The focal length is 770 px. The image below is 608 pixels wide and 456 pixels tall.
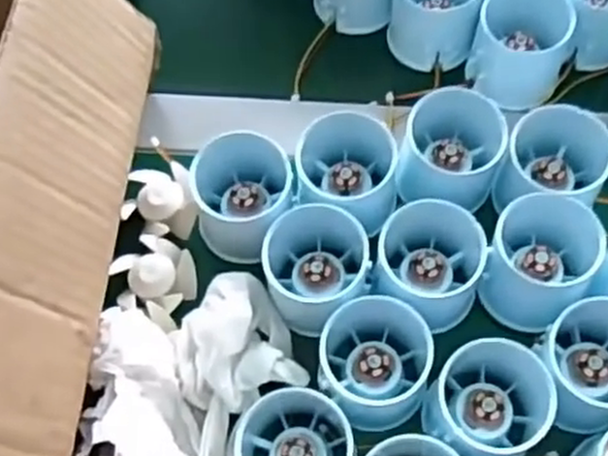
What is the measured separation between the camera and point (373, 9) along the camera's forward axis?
48.3 cm

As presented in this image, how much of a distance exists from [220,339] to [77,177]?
0.100m

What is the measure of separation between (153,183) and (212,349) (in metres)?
0.118

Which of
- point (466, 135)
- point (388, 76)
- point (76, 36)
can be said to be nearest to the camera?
point (76, 36)

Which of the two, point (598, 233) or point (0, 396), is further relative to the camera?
point (598, 233)

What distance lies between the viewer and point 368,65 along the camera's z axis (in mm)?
539

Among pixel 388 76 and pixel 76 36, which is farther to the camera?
pixel 388 76

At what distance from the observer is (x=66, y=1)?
1.231 ft

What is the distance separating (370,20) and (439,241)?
16.1 cm

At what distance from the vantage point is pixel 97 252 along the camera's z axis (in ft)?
1.205

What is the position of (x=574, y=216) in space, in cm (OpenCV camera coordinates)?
(13.2, -0.6, 37.3)

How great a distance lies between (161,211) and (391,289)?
134 millimetres

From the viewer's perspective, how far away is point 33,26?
1.170ft

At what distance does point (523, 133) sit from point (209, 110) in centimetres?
18.7

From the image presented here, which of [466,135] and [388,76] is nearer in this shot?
[466,135]

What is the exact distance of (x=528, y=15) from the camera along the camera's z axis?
45.3 cm

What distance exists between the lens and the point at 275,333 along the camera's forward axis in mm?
392

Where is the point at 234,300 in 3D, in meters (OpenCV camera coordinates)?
(-0.034, 0.035, 0.371)

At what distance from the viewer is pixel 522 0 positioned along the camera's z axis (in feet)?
1.481

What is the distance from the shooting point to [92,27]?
0.388 m

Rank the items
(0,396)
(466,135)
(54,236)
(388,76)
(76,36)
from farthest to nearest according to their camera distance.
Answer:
(388,76), (466,135), (76,36), (54,236), (0,396)

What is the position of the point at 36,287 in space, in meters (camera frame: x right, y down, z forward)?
(-0.114, 0.025, 0.328)

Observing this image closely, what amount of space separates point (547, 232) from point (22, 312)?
0.260 m
